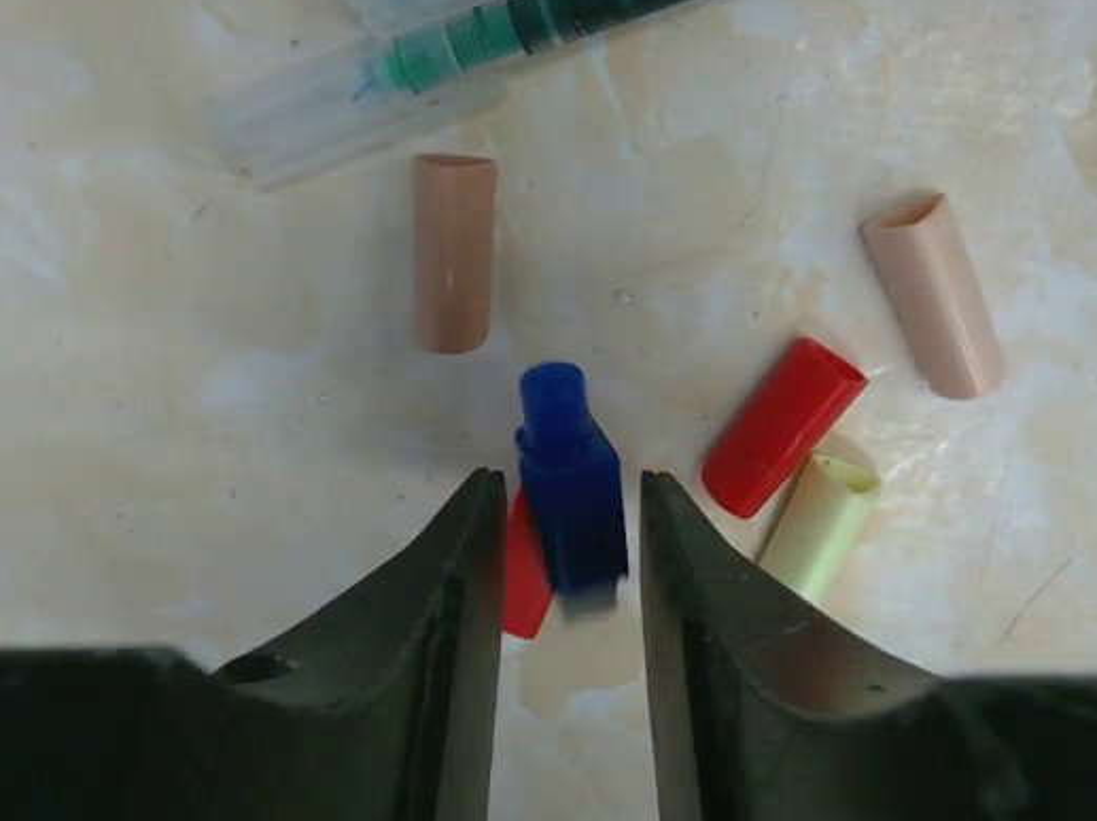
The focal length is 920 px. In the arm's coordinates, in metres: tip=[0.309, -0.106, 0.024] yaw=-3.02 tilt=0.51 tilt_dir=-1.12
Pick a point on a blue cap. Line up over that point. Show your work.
Blue cap: at (561, 425)
Going straight down, the gripper lands at: (572, 498)
Offset right in the picture ≈ 0.003 m
Offset up in the picture ≈ 0.025 m
Picture right, in the arm's axes = (cos(yaw), sin(yaw)) = (cos(-3.02), sin(-3.02)) = (-0.993, -0.121)
Picture up, in the arm's axes = (-sin(yaw), cos(yaw)) = (0.121, -0.993)
Move = offset right × picture right + offset up × picture up = 0.003 × (-0.993, -0.121) + 0.025 × (0.121, -0.993) = (0.000, -0.025) m
Goal = tip + move = (0.309, -0.106) + (0.000, -0.025) = (0.309, -0.131) m
Distance to move = √(0.000² + (-0.025)²) = 0.025 m
Lined up already (within 0.02 m)? 0.025 ≥ 0.02, so no
